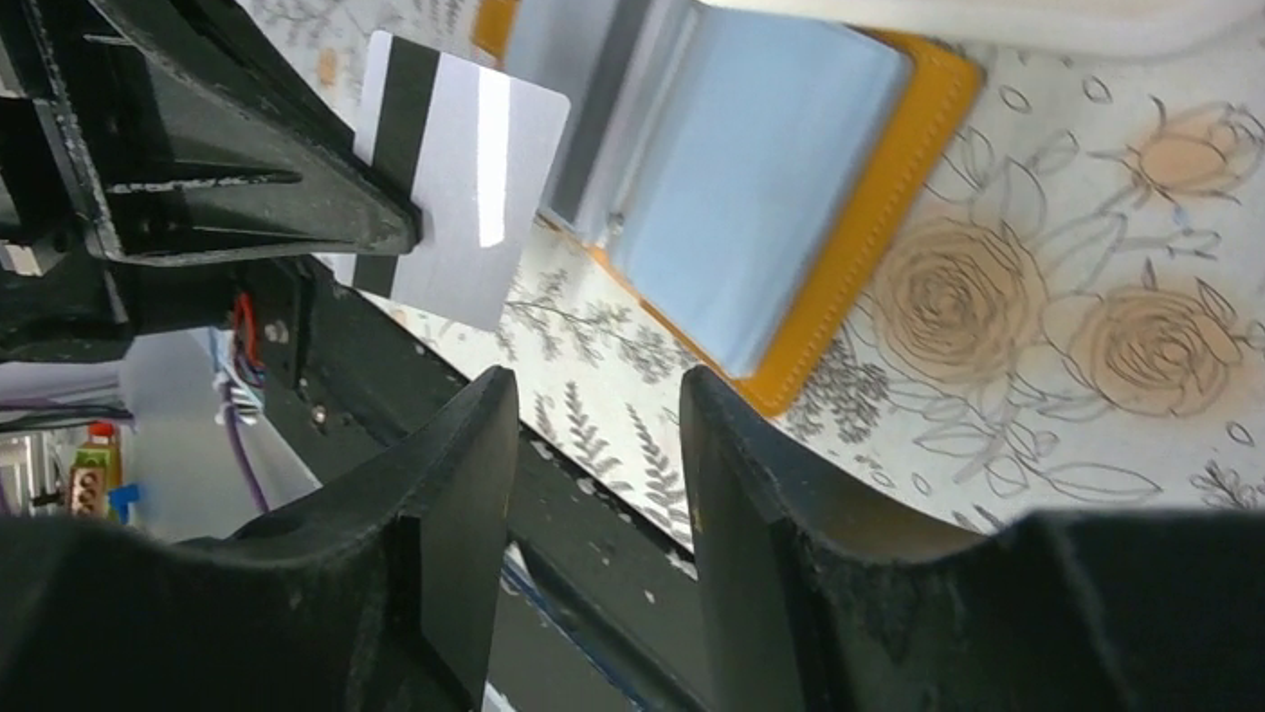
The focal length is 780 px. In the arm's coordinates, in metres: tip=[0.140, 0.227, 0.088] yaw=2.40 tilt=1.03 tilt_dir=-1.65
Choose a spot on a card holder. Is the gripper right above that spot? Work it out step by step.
Card holder: at (739, 166)
Where the gripper would land: (813, 330)
Offset right in the picture ≈ -0.020 m
Offset up in the picture ≈ 0.043 m
Picture right, in the arm's axes = (cos(yaw), sin(yaw)) = (cos(2.40), sin(2.40)) = (-0.737, 0.675)
Picture up, in the arm's axes = (-sin(yaw), cos(yaw)) = (-0.675, -0.737)
Move = offset right × picture right + offset up × picture up = -0.020 × (-0.737, 0.675) + 0.043 × (-0.675, -0.737) = (-0.014, -0.045) m
Goal = tip + move = (0.140, 0.227) + (-0.014, -0.045) = (0.126, 0.182) m
Length of the move = √((-0.014)² + (-0.045)²) = 0.047 m
Lined up (within 0.02 m)? 0.047 ≥ 0.02, so no
